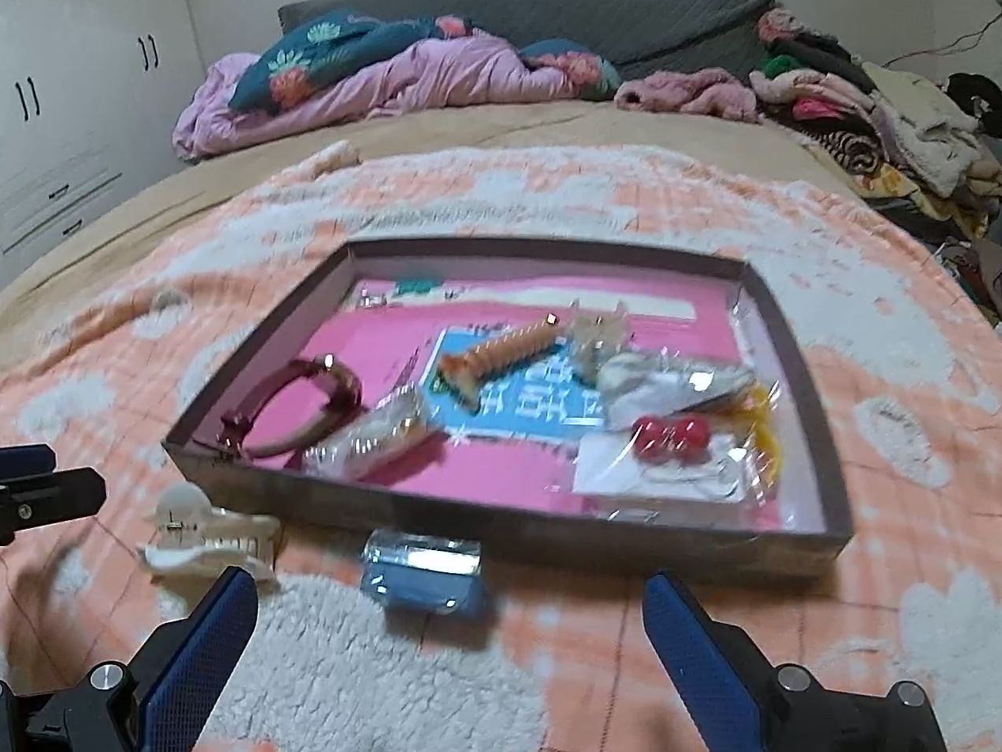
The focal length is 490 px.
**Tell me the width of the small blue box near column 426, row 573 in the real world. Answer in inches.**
approximately 1.1 in

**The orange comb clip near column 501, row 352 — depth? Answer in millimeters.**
approximately 261 mm

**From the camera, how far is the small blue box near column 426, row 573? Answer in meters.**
approximately 0.165 m

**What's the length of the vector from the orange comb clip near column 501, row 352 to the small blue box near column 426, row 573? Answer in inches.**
approximately 5.5 in

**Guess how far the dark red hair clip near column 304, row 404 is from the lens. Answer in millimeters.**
approximately 271 mm

